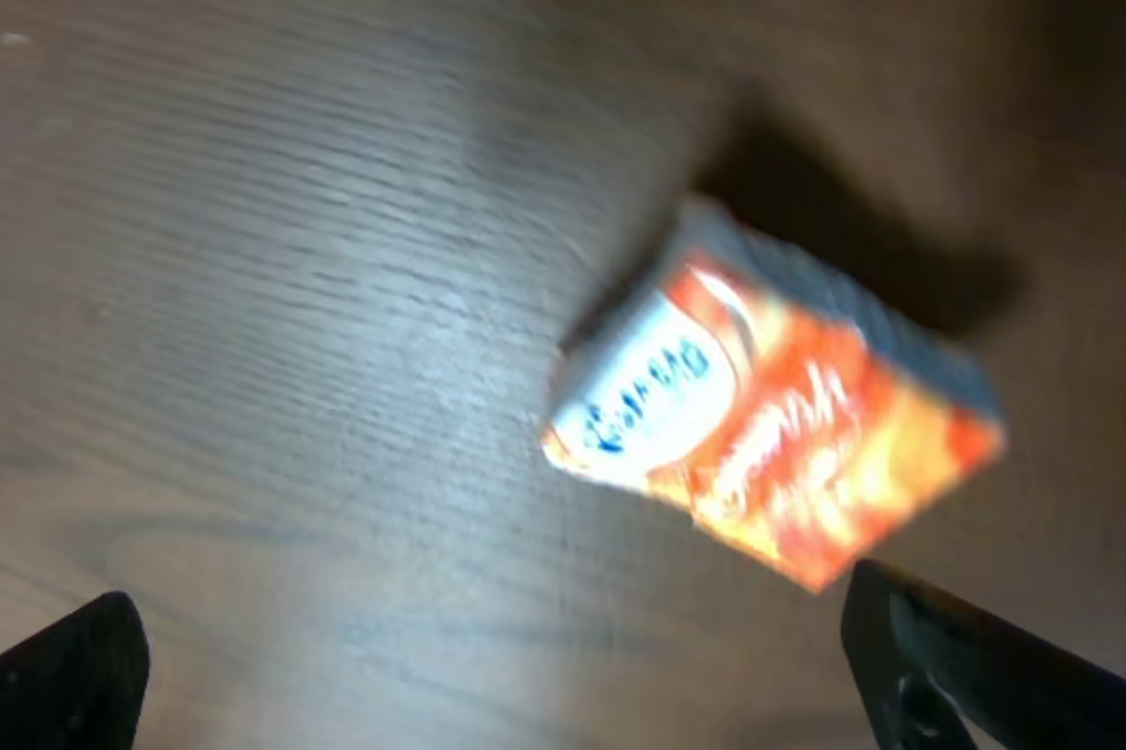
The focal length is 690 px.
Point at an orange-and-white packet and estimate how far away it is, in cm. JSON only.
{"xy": [763, 403], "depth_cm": 12.3}
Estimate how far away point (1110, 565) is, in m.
0.16
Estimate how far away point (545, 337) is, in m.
0.16
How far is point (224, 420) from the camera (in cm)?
19.5
